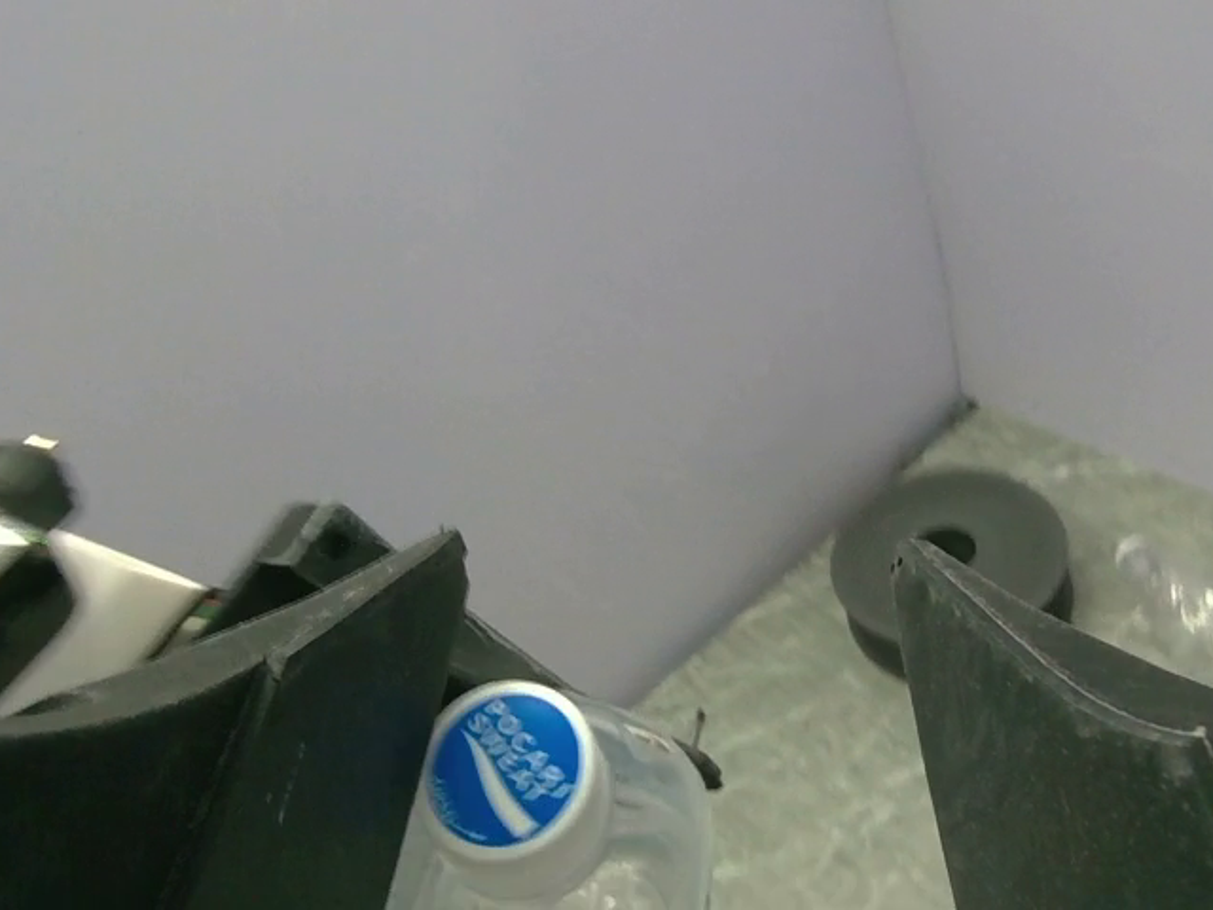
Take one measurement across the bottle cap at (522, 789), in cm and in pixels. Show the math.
Actual size: about 3.0 cm
Opposite edges: (425, 789), (611, 789)
Apparent size = 611 - 425 = 186 px
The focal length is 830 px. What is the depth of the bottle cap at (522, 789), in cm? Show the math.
Depth = focal length * actual size / apparent size = 830 * 3.0 / 186 = 13.4 cm
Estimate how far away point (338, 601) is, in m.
0.11
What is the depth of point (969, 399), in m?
0.95
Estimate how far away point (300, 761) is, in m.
0.09
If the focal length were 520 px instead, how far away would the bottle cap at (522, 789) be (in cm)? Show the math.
Depth = focal length * actual size / apparent size = 520 * 3.0 / 186 = 8.4 cm
